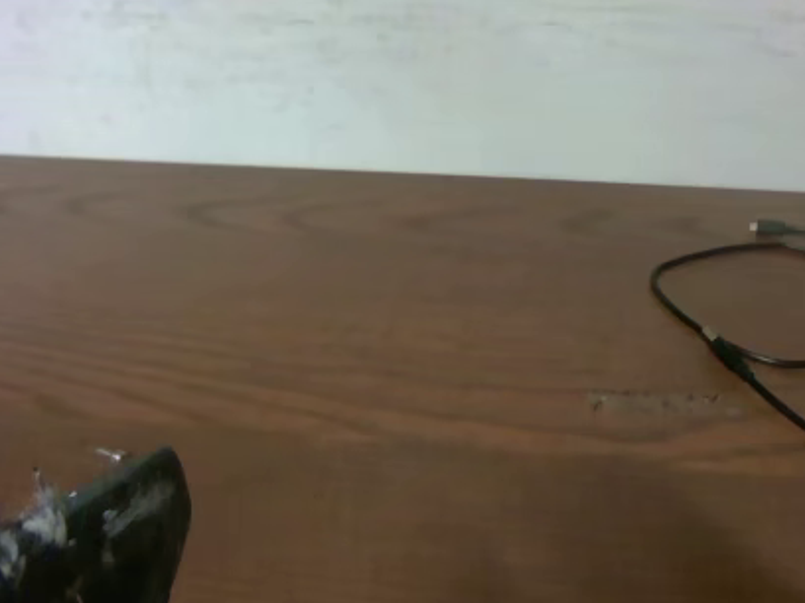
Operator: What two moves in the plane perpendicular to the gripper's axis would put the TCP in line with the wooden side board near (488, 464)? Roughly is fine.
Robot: left 0.01 m; down 0.14 m
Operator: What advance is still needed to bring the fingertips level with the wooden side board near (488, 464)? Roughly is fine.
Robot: 0.18 m
